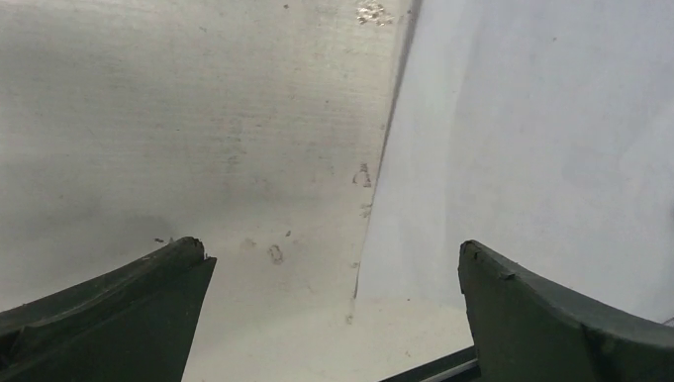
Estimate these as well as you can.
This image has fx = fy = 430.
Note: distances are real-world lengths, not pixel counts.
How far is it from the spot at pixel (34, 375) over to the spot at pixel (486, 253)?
around 10.9 centimeters
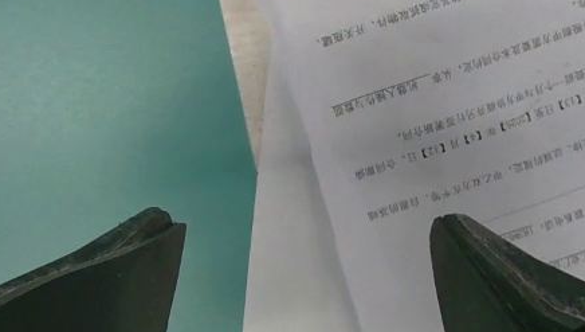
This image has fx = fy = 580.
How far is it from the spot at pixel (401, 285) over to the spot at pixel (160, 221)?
around 13.2 centimeters
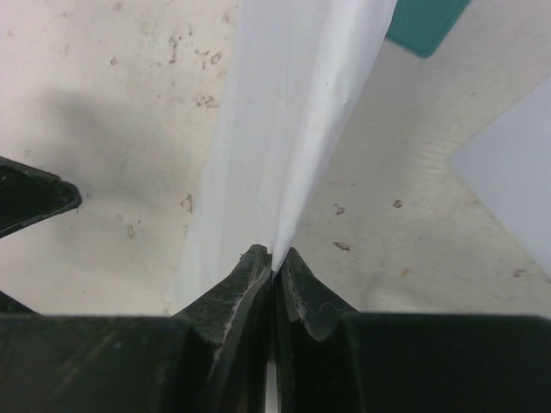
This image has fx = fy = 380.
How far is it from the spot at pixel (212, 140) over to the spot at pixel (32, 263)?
around 22.0 centimeters
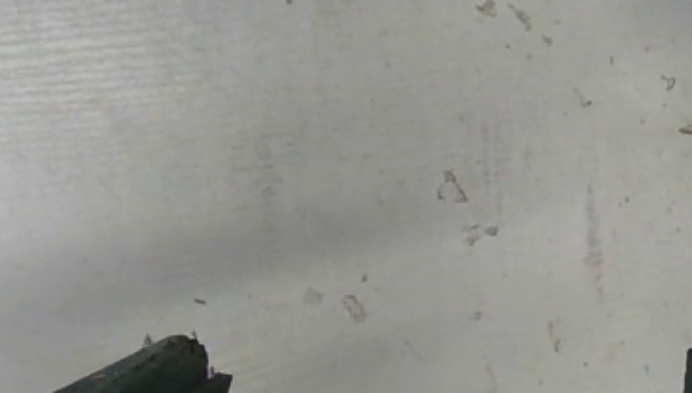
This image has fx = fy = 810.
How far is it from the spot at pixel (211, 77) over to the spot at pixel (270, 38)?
around 2.5 centimeters
